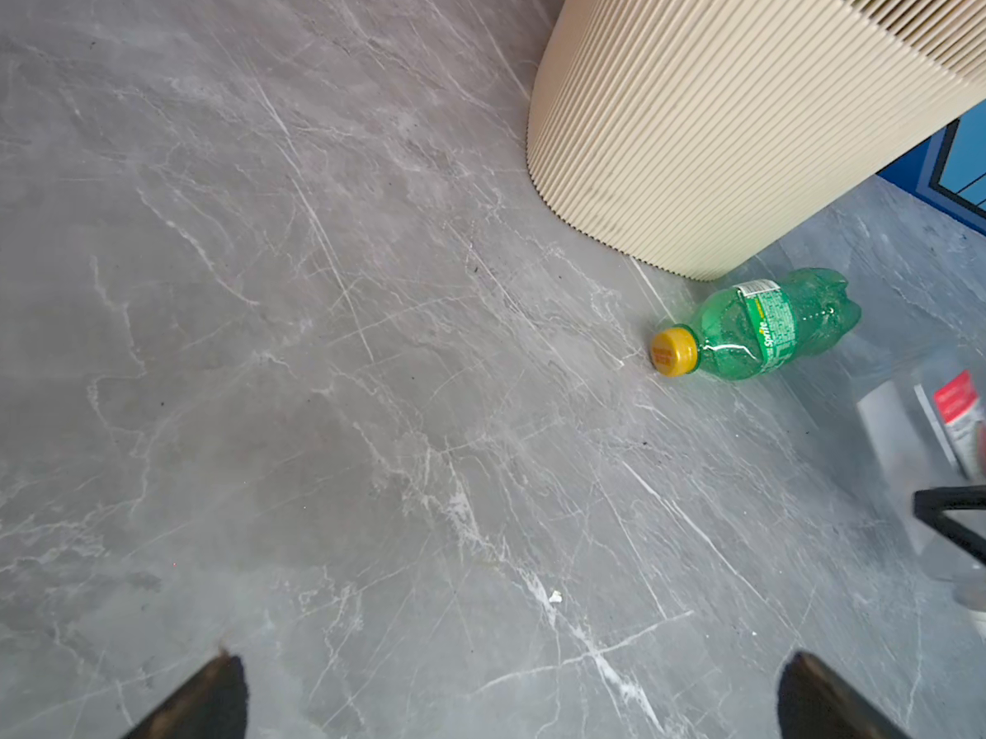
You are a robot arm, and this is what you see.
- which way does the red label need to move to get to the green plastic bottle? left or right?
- Left.
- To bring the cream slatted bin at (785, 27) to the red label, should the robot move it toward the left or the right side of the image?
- Right.
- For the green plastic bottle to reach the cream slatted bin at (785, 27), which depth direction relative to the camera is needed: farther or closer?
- Closer.
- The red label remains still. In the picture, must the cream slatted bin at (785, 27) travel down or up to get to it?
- Down.
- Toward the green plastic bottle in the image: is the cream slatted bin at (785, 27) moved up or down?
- Down.
